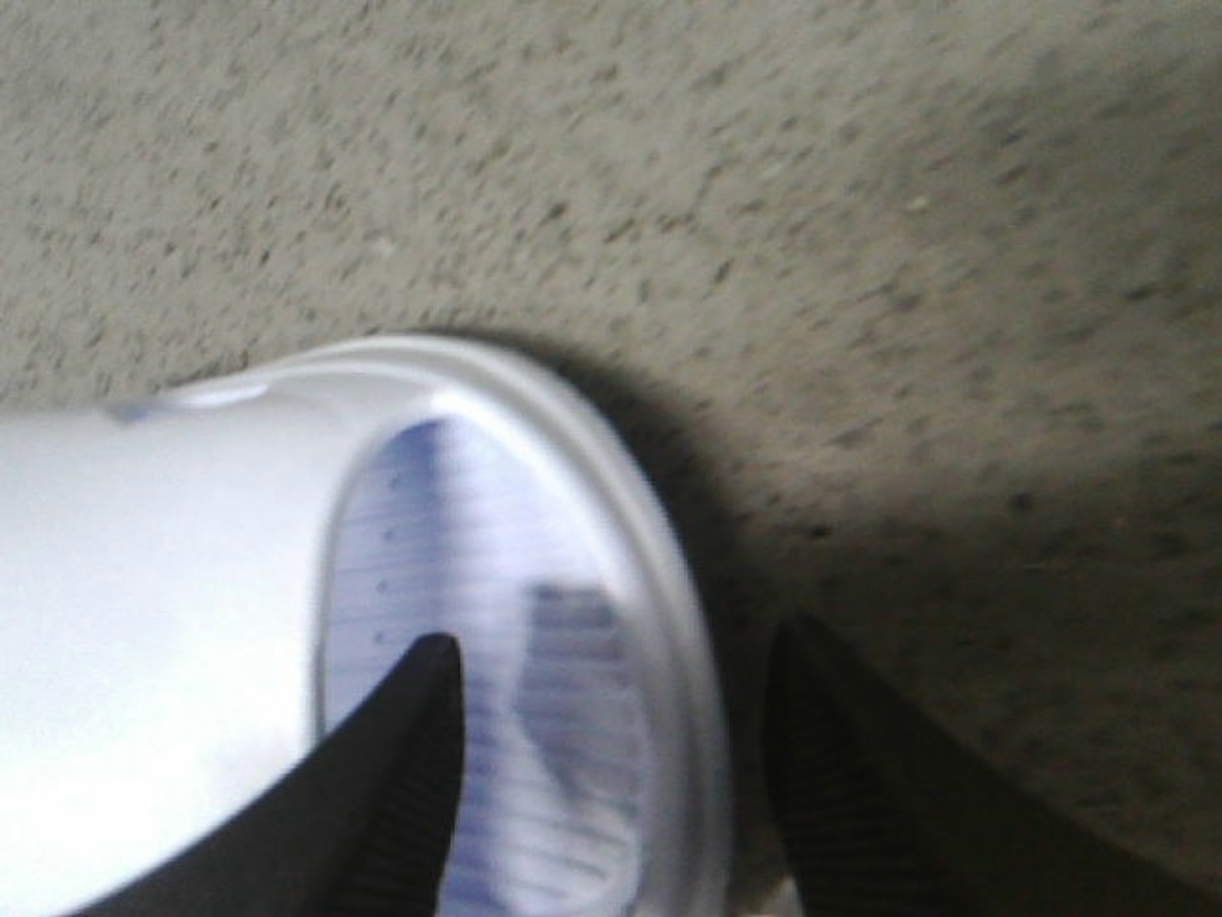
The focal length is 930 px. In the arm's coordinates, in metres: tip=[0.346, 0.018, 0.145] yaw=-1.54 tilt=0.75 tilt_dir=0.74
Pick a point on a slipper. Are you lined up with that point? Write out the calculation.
Slipper: at (382, 610)
Spot straight below the gripper: (624, 692)
Gap right in the image ~ -0.042 m
Gap up in the image ~ 0.011 m
Image right, in the arm's axes = (cos(yaw), sin(yaw)) = (cos(-1.54), sin(-1.54)) = (0.031, -1.000)
Image up, in the arm's axes = (-sin(yaw), cos(yaw)) = (1.000, 0.031)
Move = gap right * image right + gap up * image up = -0.042 * (0.031, -1.000) + 0.011 * (1.000, 0.031) = (0.010, 0.042) m
New position = tip + move = (0.346, 0.018) + (0.010, 0.042) = (0.356, 0.060) m
Length of the move = sqrt(0.010**2 + 0.042**2) = 0.043 m
Lined up (within 0.02 m)? 0.043 >= 0.02, so no
